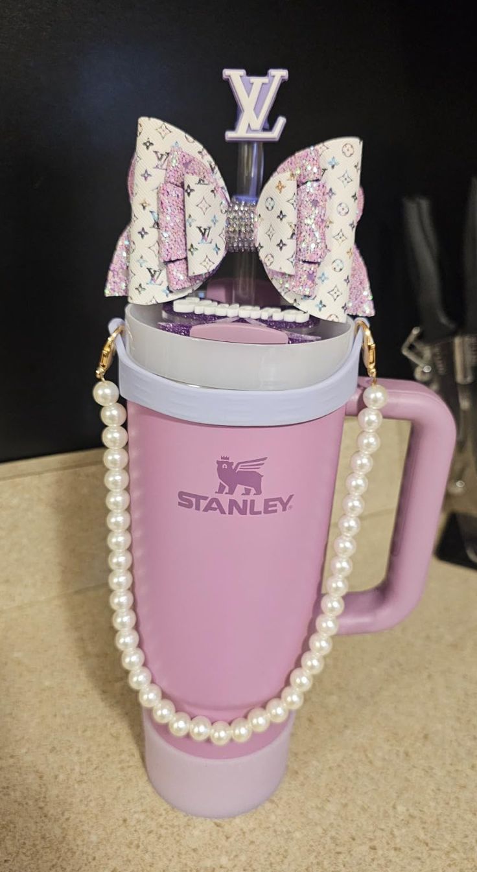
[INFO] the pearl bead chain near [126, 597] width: 0.12 metres
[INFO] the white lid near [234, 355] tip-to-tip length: 0.09 metres
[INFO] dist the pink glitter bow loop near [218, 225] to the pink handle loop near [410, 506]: 0.17 metres
